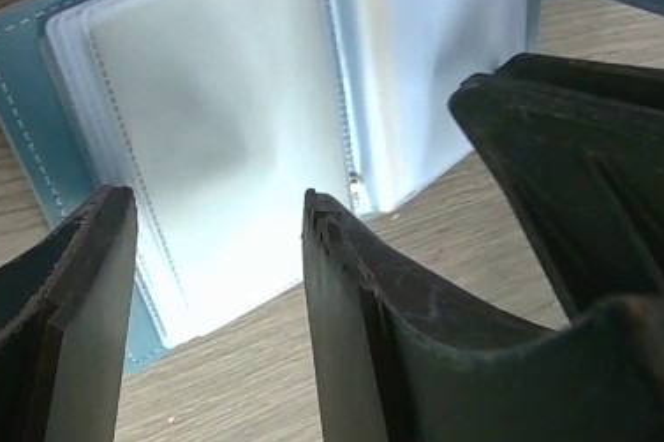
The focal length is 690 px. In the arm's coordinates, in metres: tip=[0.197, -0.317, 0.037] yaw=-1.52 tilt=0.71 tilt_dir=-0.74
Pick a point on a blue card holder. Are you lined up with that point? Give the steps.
Blue card holder: at (275, 53)
Spot straight below the gripper: (186, 183)
Gap right in the image ~ 0.024 m
Gap up in the image ~ 0.028 m
Image right, in the arm's axes = (cos(yaw), sin(yaw)) = (cos(-1.52), sin(-1.52)) = (0.051, -0.999)
Image up, in the arm's axes = (-sin(yaw), cos(yaw)) = (0.999, 0.051)
Move = gap right * image right + gap up * image up = 0.024 * (0.051, -0.999) + 0.028 * (0.999, 0.051) = (0.029, -0.023) m
Target = tip + move = (0.197, -0.317) + (0.029, -0.023) = (0.226, -0.340) m
Length of the move = sqrt(0.029**2 + (-0.023)**2) = 0.037 m
Lined up (within 0.02 m)? 0.037 >= 0.02, so no
